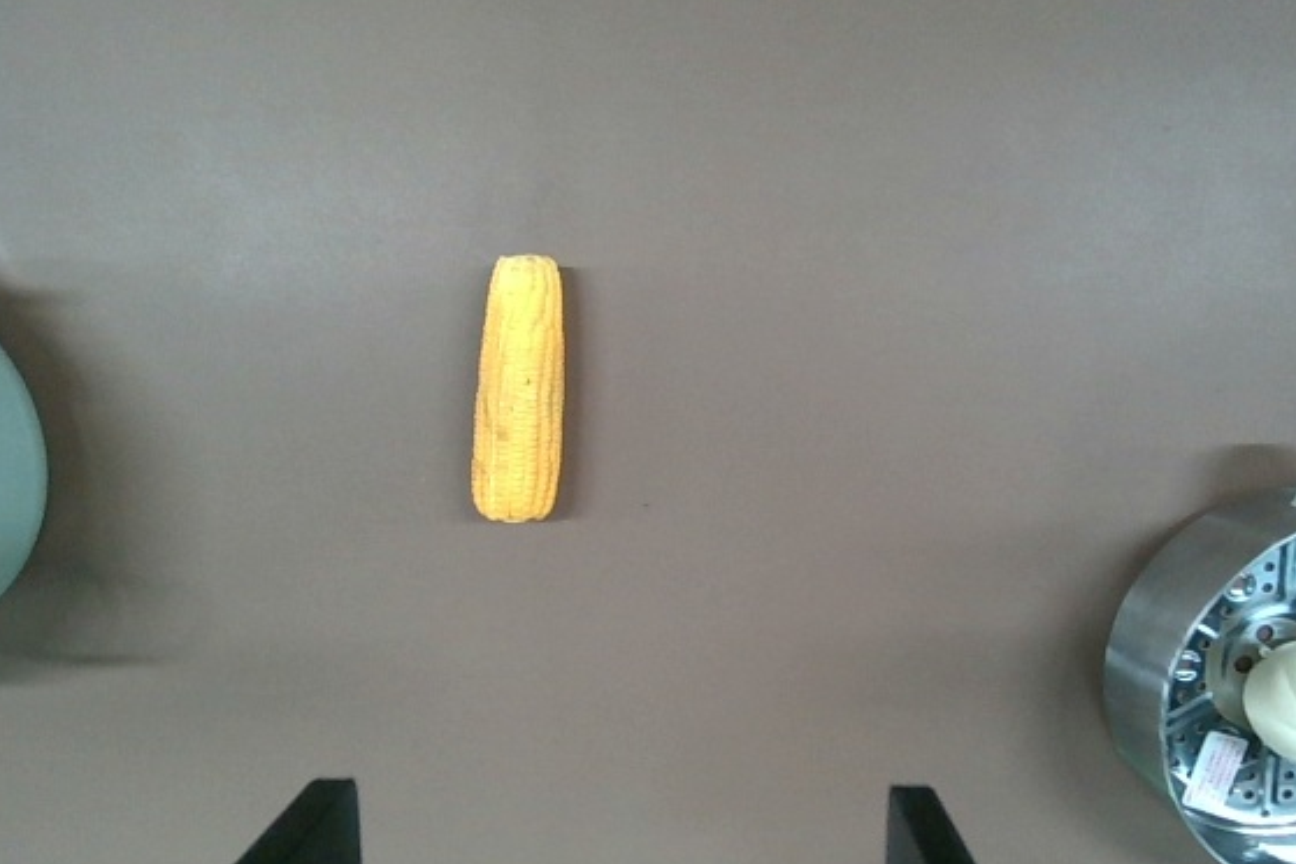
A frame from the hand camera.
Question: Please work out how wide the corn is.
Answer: approx. 4.7 centimeters

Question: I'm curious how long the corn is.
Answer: approx. 15.2 centimeters

